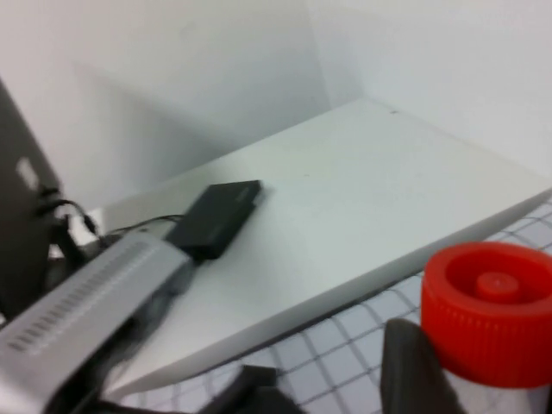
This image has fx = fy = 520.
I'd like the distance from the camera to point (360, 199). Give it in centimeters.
around 85.3 cm
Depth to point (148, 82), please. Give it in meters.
around 1.291 m
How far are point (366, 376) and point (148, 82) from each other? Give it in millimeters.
around 986 mm
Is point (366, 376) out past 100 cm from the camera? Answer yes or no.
no
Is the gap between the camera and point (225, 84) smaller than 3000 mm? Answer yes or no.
yes
